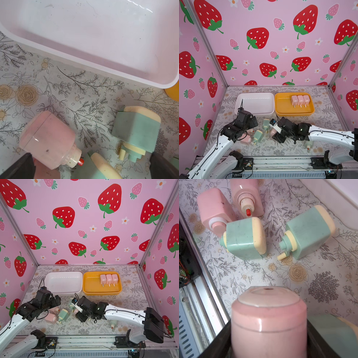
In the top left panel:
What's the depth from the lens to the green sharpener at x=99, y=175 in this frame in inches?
around 7 in
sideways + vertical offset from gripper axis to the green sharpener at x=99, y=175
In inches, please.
0 in to the right and 4 in down
